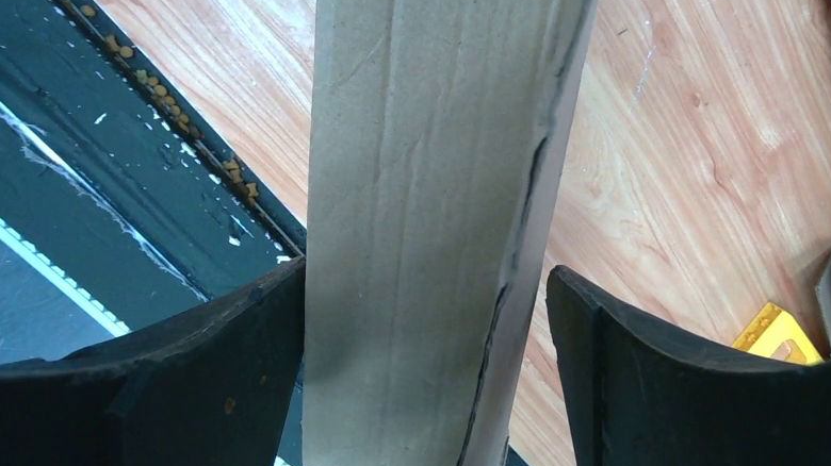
claw tip to the cardboard at pixel [450, 53] distance - 73 mm
the yellow block offset left or right - right 259 mm
the yellow block depth from viewpoint - 352 mm
